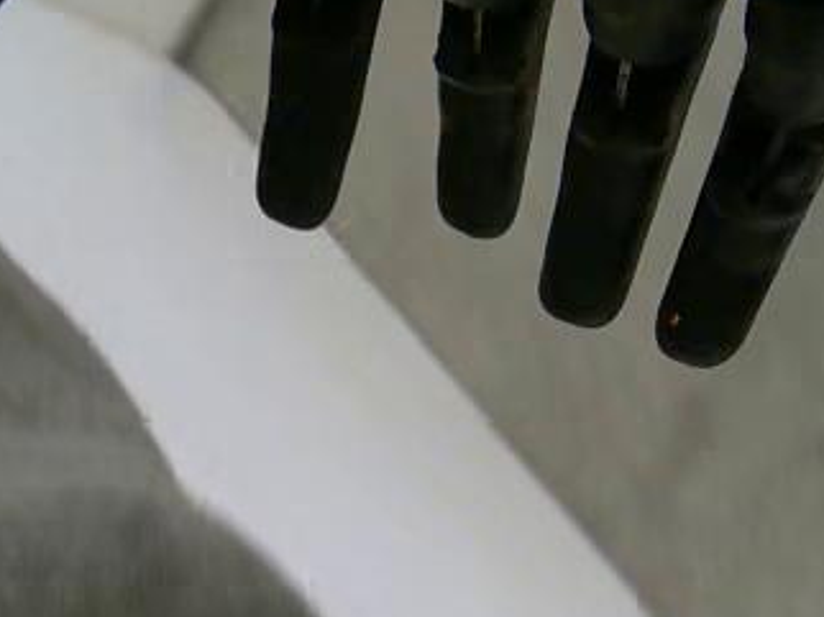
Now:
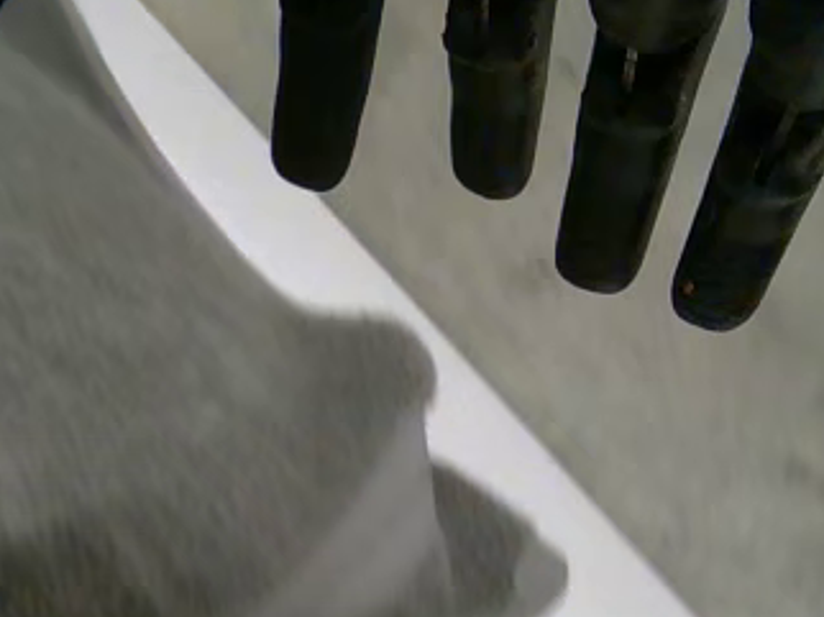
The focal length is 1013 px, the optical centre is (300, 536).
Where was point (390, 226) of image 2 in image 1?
[690, 607]
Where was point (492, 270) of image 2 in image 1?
out of view
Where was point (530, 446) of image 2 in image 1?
out of view
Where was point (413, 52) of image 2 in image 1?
[722, 445]
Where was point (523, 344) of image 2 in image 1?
out of view
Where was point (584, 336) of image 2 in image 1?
out of view
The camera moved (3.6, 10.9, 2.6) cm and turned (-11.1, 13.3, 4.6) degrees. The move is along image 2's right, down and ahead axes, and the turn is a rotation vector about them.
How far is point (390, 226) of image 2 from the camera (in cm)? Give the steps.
Same point in image 1: (690, 607)
Lens distortion: small
Without the rotation = (690, 607) rotated by (11.1, -13.3, -4.6) degrees = (436, 390)
Disparity in y = 390 − 226 = 164 px
Pixels from centre = 390 − 536 = -146 px
Depth = (focal length × move down − pixels from centre × move ahead) ÷ disparity = (1013 × 10.9 − (-146) × 2.6) ÷ 164 = (11041.7 − (-379.6)) ÷ 164 = 11421.3 ÷ 164 = 69.6 cm
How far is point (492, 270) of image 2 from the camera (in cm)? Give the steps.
Same point in image 1: out of view, so can't triangulate
Estimated depth ≈ 66.5 cm
